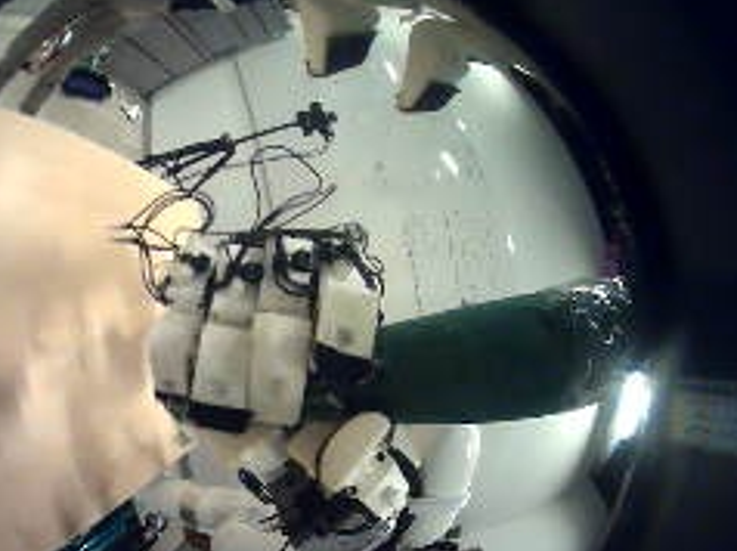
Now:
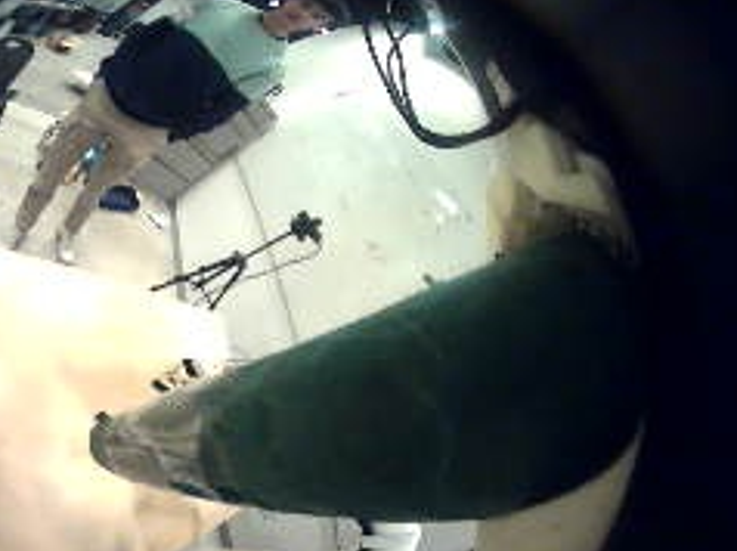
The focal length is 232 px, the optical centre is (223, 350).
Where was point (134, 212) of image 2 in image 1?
[103, 100]
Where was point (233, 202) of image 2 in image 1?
[224, 102]
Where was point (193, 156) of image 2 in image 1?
[183, 47]
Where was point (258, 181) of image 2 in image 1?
[257, 84]
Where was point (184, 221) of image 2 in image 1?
[161, 116]
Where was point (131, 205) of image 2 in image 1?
[100, 93]
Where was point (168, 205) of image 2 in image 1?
[144, 98]
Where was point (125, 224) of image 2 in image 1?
[90, 112]
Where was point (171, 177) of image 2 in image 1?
[152, 67]
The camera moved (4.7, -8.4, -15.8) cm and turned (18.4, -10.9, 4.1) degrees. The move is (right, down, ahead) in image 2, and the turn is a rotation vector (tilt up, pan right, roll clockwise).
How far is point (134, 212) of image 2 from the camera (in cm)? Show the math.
In image 1: (103, 100)
Lens distortion: too large to triangulate
Depth ≈ 168.9 cm
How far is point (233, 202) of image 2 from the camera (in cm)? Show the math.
In image 1: (224, 102)
Lens distortion: too large to triangulate
Depth ≈ 157.2 cm
